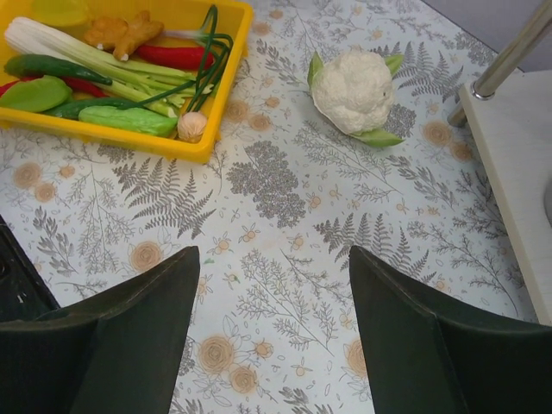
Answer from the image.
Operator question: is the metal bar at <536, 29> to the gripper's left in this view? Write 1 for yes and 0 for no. 0
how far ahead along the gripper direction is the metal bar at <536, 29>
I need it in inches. About 10 in along the axis.
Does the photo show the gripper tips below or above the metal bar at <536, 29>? In the photo, the gripper tips are below the metal bar at <536, 29>.
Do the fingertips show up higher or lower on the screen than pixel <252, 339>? The fingertips are higher in the image.
